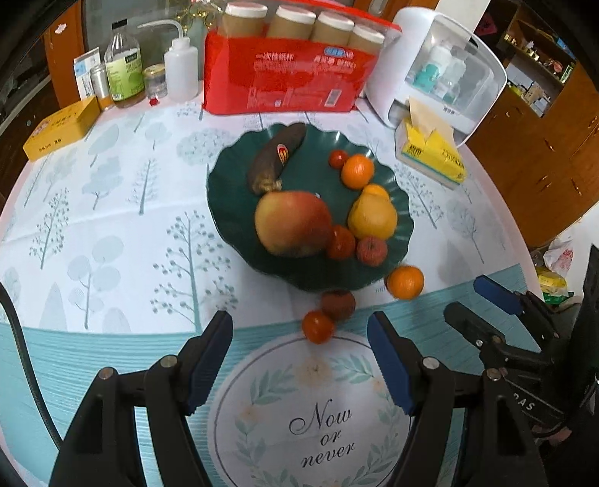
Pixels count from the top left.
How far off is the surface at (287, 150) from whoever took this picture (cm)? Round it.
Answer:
It's about 27 centimeters away.
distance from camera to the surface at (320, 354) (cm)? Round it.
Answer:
Its depth is about 19 centimeters.
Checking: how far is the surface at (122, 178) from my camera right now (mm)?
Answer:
Its depth is about 237 millimeters.
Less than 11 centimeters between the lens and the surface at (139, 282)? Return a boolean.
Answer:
false
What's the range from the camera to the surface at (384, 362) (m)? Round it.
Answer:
0.09 meters from the camera.
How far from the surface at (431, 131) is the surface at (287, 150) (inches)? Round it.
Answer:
It comes to 10 inches.
